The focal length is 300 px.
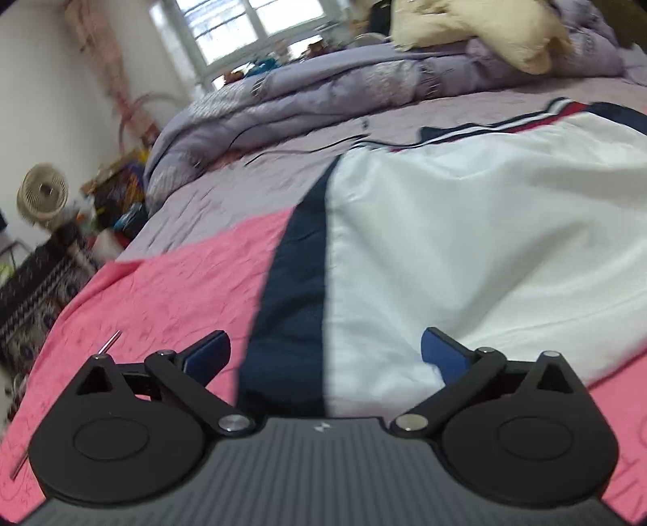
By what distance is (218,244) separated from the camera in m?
0.369

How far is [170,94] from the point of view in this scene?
1850 millimetres

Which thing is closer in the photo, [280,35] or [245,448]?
[245,448]

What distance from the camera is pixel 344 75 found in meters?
0.687

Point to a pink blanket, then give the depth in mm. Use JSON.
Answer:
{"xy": [182, 291], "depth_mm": 300}

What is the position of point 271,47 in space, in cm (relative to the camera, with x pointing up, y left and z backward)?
(205.4, 51.5, -232.0)

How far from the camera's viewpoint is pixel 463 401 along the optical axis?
0.221 ft

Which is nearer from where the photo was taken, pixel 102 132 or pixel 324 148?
pixel 324 148

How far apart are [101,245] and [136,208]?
35.8 centimetres

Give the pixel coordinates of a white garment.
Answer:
[465,251]

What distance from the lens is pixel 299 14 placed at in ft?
7.197

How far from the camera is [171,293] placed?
1.003 ft

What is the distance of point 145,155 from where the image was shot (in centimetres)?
170.5

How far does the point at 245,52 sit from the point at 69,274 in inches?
98.26

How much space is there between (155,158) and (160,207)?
0.532 feet

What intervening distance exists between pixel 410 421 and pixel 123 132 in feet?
8.867

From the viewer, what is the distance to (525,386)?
0.067 metres

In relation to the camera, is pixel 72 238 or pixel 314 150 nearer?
pixel 314 150

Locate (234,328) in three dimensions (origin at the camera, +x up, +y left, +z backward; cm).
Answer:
(-4.8, 6.8, -21.7)
